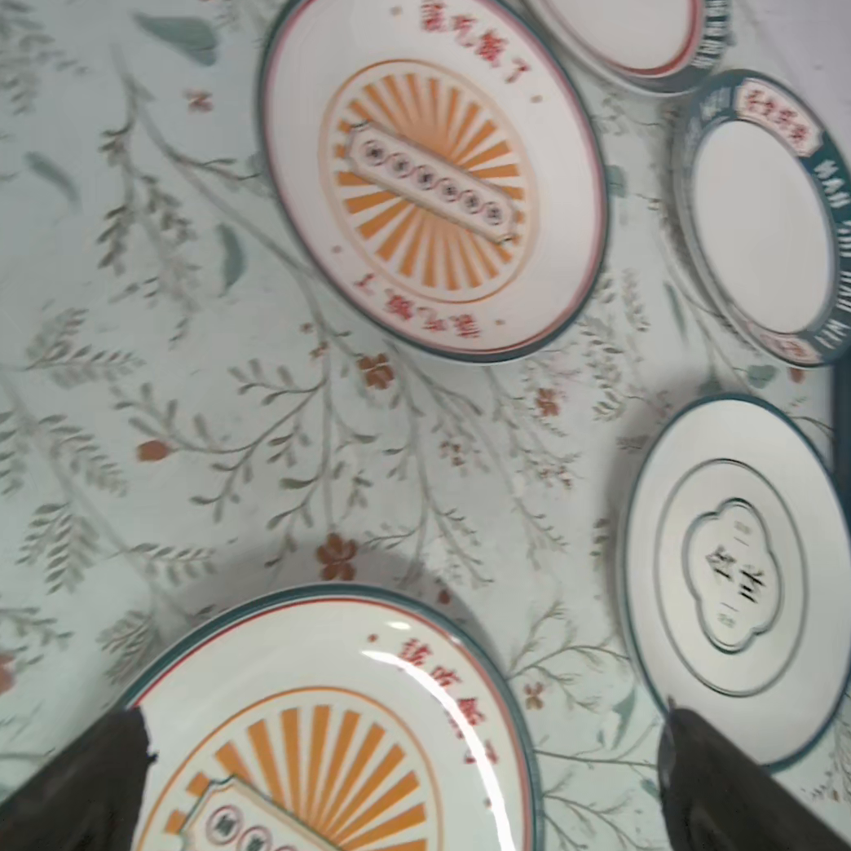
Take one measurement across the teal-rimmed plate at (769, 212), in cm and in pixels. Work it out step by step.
Real size ≈ 18.1 cm
Edges: (716, 75), (830, 363)
Apparent size = √((830 - 716)² + (363 - 75)²) = 310 px
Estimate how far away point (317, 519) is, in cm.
21.9
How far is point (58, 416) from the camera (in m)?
0.188
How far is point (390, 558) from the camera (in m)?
0.228
